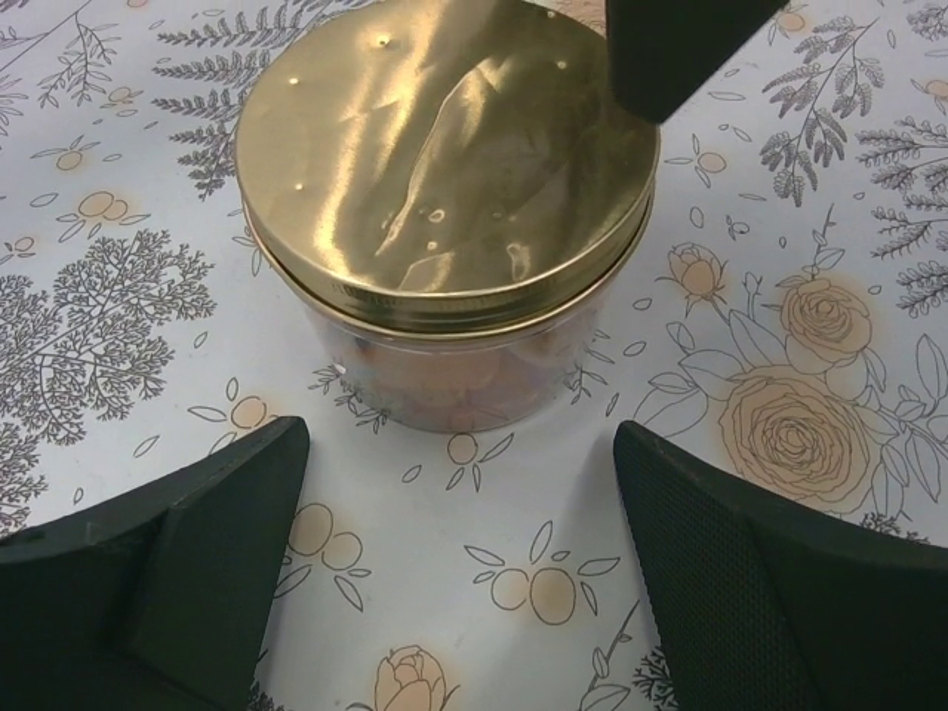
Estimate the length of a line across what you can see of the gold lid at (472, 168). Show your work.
True span: about 7.7 cm
Edges: (237, 168), (655, 168)
Span in pixels = 655 - 237 = 418 px
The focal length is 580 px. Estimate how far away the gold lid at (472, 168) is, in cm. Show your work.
Distance = focal length * true span / span in pixels = 580 * 7.7 / 418 = 10.7 cm
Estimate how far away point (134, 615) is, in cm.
7.3
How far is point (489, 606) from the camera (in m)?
0.136
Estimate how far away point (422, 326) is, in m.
0.099
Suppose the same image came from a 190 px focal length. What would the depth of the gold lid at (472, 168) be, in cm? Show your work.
Distance = focal length * true span / span in pixels = 190 * 7.7 / 418 = 3.5 cm
